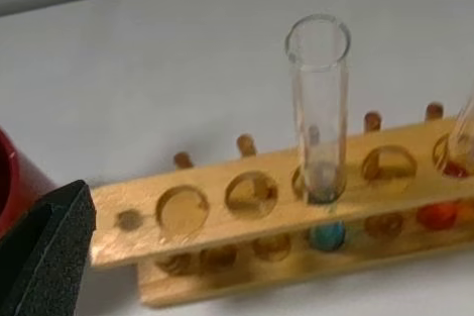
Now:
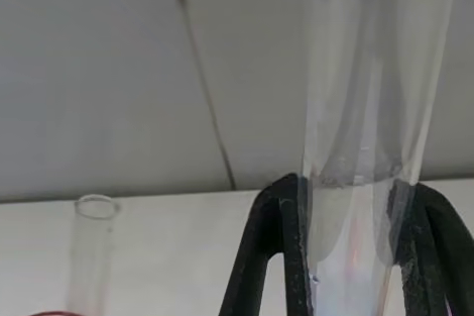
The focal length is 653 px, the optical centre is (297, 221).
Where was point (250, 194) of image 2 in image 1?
out of view
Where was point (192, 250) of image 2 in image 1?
[88, 55]
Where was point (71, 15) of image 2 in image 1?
out of view
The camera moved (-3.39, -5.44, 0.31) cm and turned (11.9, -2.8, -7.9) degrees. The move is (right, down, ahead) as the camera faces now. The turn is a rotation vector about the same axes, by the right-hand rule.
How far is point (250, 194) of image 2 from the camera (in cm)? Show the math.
Match in image 1: out of view, so can't triangulate
Depth by eye ≈ 46.7 cm
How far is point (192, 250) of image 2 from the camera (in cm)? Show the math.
Match in image 1: (88, 55)
Lens distortion: small
With the camera's turn undone = (88, 55) rotated by (-11.9, 2.8, 7.9) degrees = (143, 171)
Parallax in y = 171 − 250 = -79 px
Pixels from centre = 171 − 221 = -50 px
Depth = (focal length × move down − pixels from centre × move ahead) ÷ parallax = (653 × (-5.44) − (-50) × 0.31) ÷ (-79) = (-3552.32 − (-15.5)) ÷ (-79) = -3536.82 ÷ (-79) = 44.8 cm
